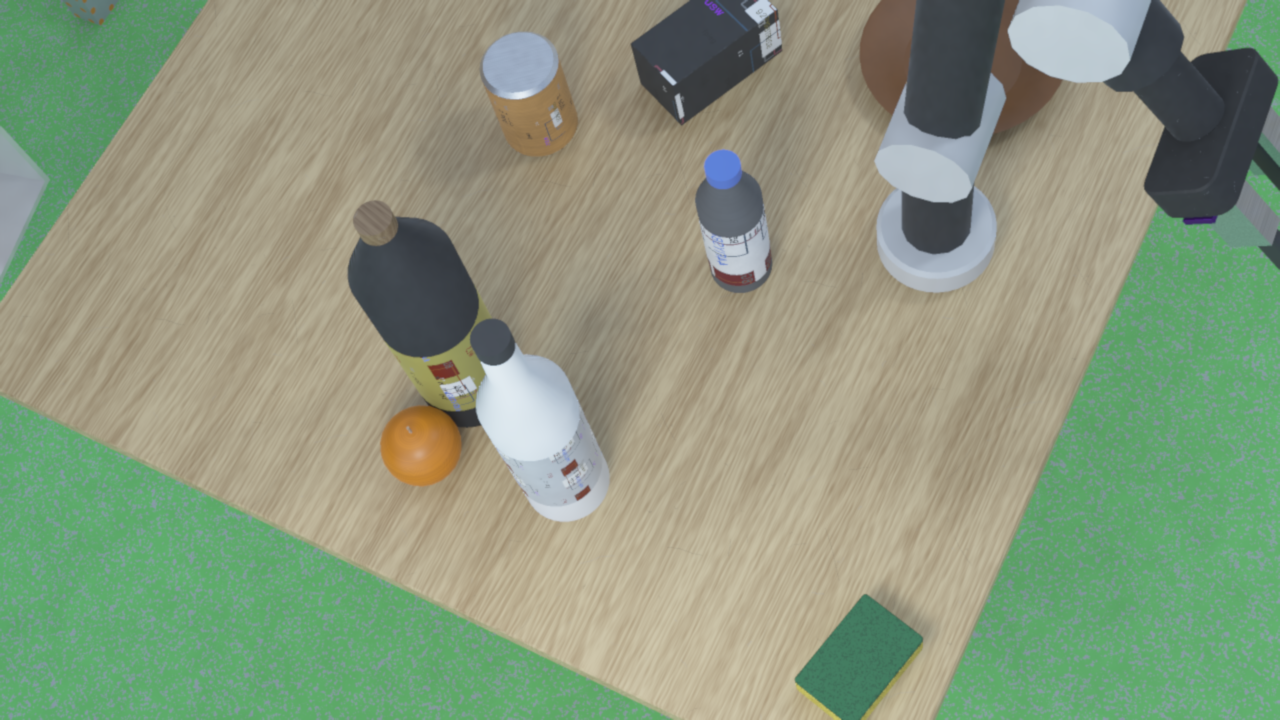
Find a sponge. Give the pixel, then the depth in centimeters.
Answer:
[859,661], 130.7 centimeters

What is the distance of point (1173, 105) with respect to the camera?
44.24 inches

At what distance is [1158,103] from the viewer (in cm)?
112.5

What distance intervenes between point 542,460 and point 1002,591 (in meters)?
0.973

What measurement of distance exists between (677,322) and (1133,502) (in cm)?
88.1

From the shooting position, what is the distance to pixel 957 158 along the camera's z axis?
1.264 meters

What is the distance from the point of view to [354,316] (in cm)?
154.0

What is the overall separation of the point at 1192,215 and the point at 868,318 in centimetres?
36.3

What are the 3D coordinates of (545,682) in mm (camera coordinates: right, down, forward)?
(-122, 417, 2111)

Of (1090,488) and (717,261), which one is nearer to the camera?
(717,261)

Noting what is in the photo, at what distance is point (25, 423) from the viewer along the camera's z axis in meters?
2.380

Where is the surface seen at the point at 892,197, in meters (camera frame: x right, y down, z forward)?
(0.227, -0.146, 1.470)

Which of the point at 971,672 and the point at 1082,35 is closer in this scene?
the point at 1082,35

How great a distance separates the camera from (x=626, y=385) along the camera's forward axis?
1471mm

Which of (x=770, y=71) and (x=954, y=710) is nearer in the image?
(x=770, y=71)

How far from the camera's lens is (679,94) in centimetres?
153.0

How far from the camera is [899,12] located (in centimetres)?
157.5

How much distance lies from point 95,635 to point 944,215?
4.602 feet
